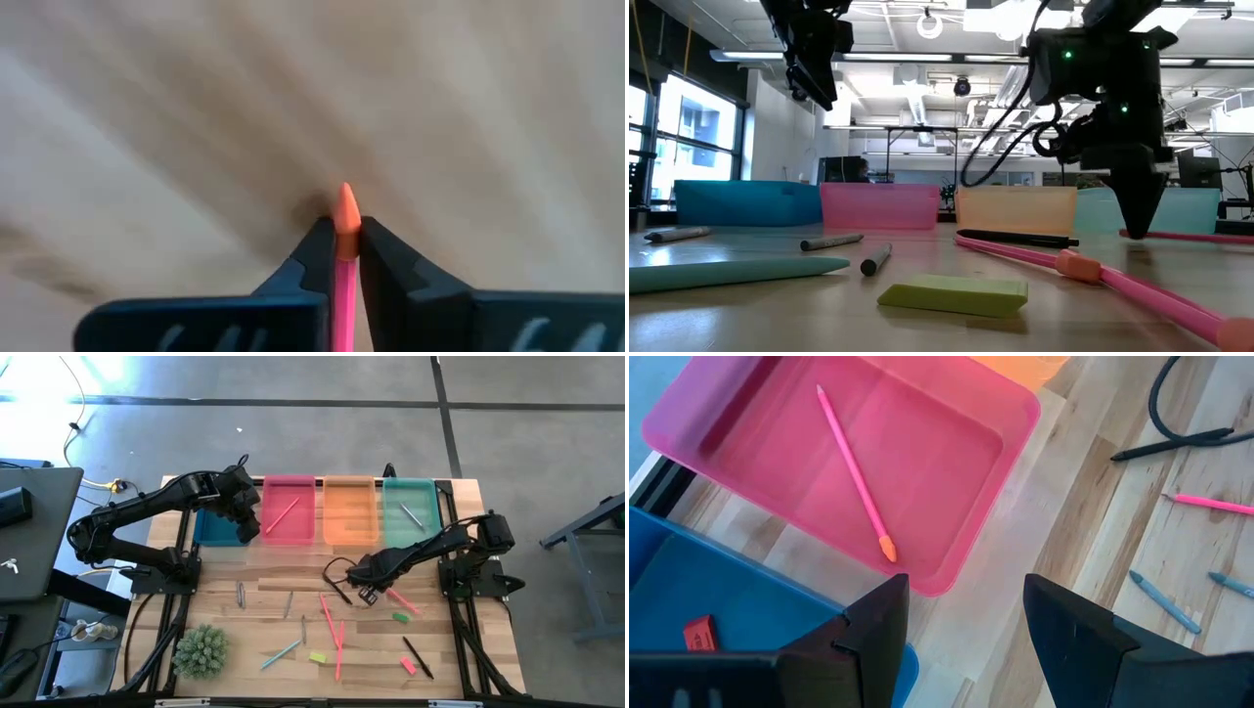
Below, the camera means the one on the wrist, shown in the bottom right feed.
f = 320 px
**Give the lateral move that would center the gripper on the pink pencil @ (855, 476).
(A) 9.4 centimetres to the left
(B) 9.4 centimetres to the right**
(A) 9.4 centimetres to the left

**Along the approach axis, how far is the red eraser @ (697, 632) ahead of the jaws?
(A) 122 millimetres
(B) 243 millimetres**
(A) 122 millimetres

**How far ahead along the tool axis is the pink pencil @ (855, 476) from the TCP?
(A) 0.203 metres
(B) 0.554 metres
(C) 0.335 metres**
(A) 0.203 metres

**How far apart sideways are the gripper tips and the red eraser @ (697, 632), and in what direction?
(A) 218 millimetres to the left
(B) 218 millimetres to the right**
(A) 218 millimetres to the left

